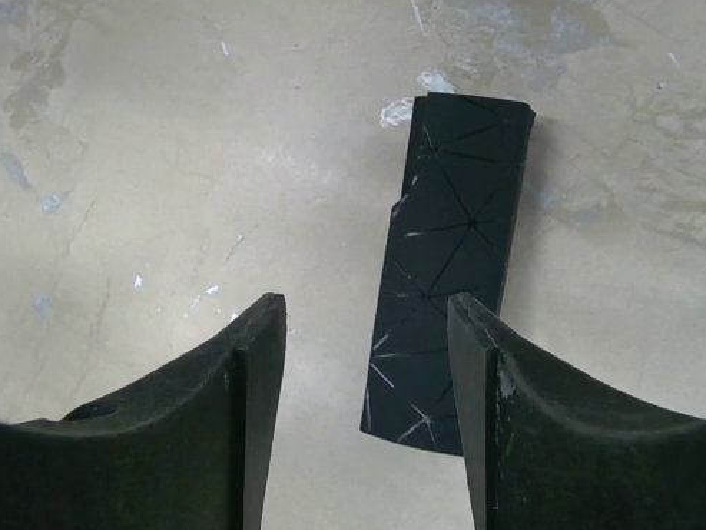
Seen from the camera, pixel column 354, row 466 lies further off than pixel column 484, row 152 by about 69 mm.
The distance from the camera to pixel column 573, row 418 is 68 mm.
The distance of pixel column 354, row 466 from pixel column 484, row 152 is about 183 mm.
In this image, the depth of pixel column 202, row 466 is roughly 78 mm.
In the real scene, pixel column 511, row 429 and pixel column 579, row 194 are separated by 205 mm, point to point.
